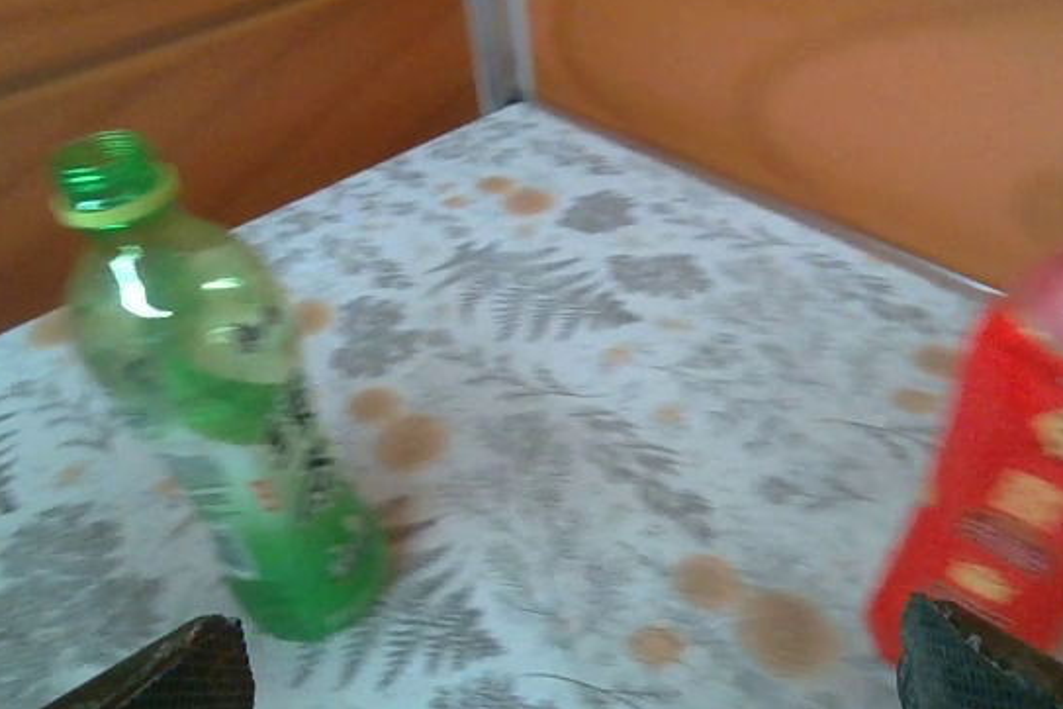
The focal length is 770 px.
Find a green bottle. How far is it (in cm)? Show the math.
Location: (224, 404)
Opposite edges: (135, 432), (296, 328)
Size in pixels = sqrt((296 - 135)^2 + (432 - 328)^2) = 192 px
Actual size ≈ 5.9 cm
Distance from the camera = focal length * actual size / size in pixels = 770 * 5.9 / 192 = 23.7 cm
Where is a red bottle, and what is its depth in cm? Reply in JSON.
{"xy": [1054, 463], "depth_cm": 21.0}
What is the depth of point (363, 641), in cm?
33.5
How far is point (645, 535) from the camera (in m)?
0.36
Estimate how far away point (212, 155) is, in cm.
63.3
